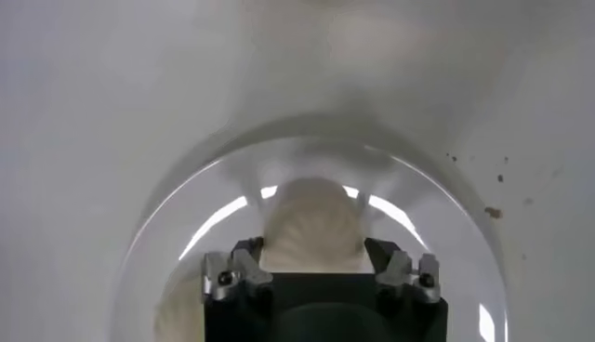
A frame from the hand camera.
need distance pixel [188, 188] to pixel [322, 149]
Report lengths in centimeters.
10.7 cm
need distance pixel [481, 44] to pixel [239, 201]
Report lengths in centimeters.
24.0 cm
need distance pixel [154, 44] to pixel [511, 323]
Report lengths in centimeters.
39.2 cm
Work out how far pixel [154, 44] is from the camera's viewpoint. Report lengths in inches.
10.1 in
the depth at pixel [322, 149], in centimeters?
23.7 cm
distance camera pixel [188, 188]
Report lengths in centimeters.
23.6 cm
